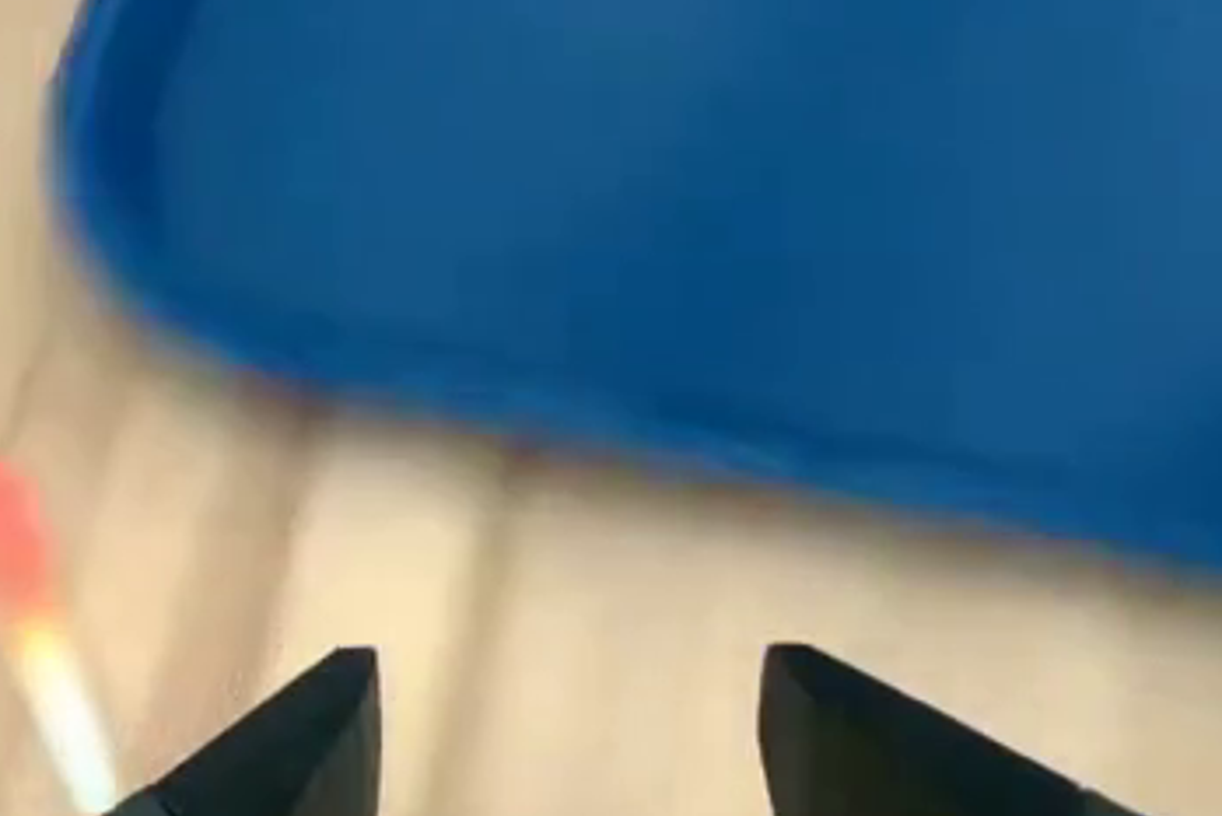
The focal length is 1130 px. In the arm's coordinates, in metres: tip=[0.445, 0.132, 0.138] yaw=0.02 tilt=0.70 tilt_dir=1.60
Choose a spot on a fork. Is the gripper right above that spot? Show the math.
Fork: pixel (15, 576)
Going straight down, the gripper lands at: (508, 797)
Gap right in the picture ≈ -0.109 m
Gap up in the picture ≈ 0.046 m
Picture right, in the arm's axes = (cos(yaw), sin(yaw)) = (cos(0.02), sin(0.02)) = (1.000, 0.020)
Picture up, in the arm's axes = (-sin(yaw), cos(yaw)) = (-0.020, 1.000)
Move = gap right · picture right + gap up · picture up = -0.109 · (1.000, 0.020) + 0.046 · (-0.020, 1.000) = (-0.110, 0.044) m
New position = tip + move = (0.445, 0.132) + (-0.110, 0.044) = (0.335, 0.176) m
Length of the move = √((-0.110)² + 0.044²) = 0.118 m
Lined up (within 0.02 m)? 0.118 ≥ 0.02, so no
